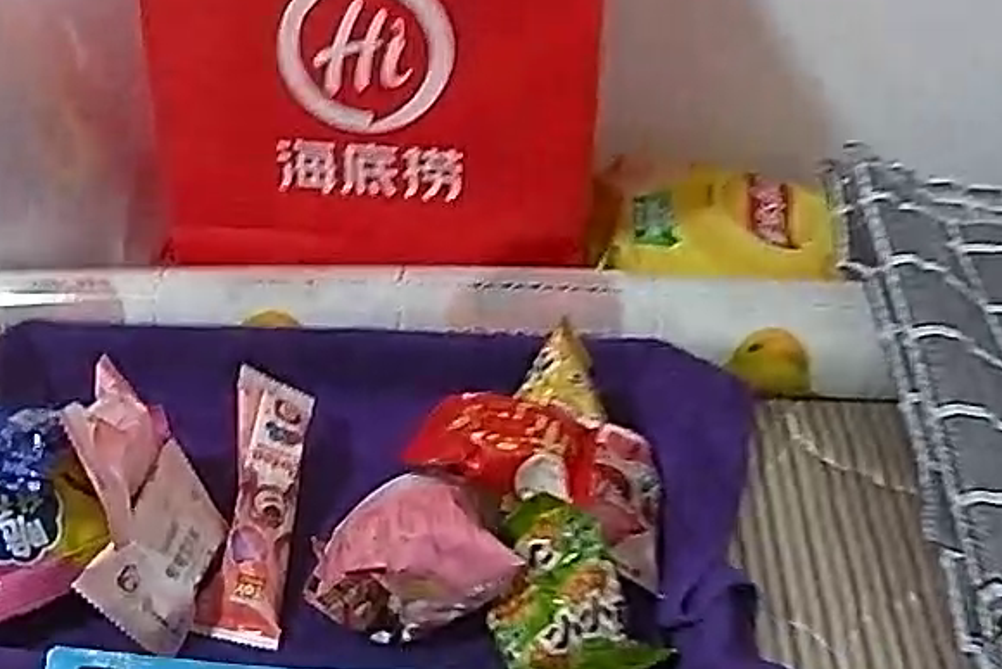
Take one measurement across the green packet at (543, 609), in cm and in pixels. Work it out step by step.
Real size ≈ 5.1 cm
Edge pixels: (494, 638), (617, 567)
Apparent size = √((617 - 494)² + (638 - 567)²) = 142 px
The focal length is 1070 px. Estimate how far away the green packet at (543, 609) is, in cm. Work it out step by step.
Depth = focal length · real size / apparent size = 1070 · 5.1 / 142 = 38.4 cm
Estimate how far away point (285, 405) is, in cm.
45.7
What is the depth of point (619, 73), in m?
0.617
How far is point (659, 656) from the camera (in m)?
0.387
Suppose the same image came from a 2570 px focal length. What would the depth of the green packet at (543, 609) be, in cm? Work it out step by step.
Depth = focal length · real size / apparent size = 2570 · 5.1 / 142 = 92.3 cm
